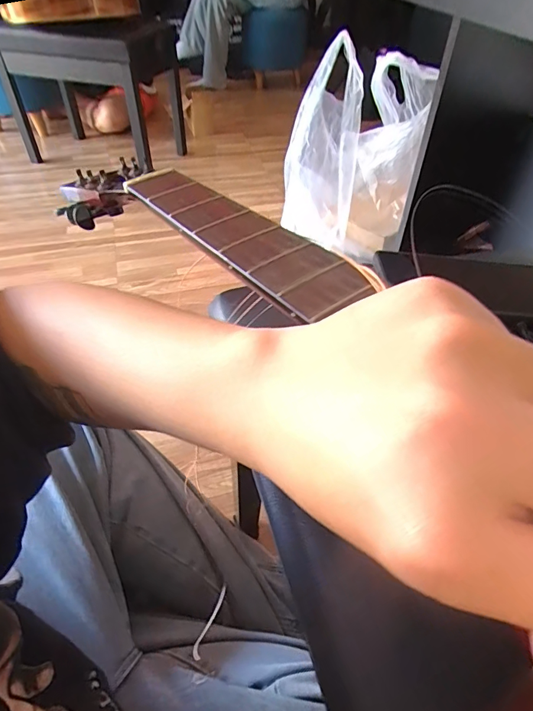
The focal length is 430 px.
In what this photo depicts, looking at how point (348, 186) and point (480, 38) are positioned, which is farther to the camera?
point (348, 186)

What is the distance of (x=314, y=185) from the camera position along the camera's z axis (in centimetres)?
114.5

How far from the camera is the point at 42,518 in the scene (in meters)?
0.497

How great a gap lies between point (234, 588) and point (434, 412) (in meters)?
0.556

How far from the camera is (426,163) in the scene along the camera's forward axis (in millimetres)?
926

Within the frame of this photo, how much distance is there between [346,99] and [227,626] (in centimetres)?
121.3

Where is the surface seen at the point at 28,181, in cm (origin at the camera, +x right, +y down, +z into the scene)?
(-87.5, -63.9, 158.8)

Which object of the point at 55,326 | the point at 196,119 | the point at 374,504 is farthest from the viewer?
the point at 196,119

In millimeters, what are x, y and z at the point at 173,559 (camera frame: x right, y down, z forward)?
(-120, 263, 558)

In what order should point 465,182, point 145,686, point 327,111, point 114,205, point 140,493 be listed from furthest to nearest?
1. point 327,111
2. point 465,182
3. point 140,493
4. point 145,686
5. point 114,205

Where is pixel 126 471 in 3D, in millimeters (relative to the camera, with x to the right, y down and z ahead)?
(-186, 154, 576)

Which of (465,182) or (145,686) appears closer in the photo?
(145,686)

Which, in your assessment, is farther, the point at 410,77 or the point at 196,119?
the point at 196,119

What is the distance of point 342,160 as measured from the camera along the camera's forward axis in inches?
45.97

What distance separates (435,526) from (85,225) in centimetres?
38.8

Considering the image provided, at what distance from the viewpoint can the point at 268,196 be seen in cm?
172.0

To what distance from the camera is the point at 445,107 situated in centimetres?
85.9

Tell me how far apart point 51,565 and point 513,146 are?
1157mm

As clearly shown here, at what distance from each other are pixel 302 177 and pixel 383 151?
0.728 feet

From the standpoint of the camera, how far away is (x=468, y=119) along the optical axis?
0.897 meters

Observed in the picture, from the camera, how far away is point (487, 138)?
0.936m

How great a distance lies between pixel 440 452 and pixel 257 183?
1897mm

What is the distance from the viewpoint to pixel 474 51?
0.806 m
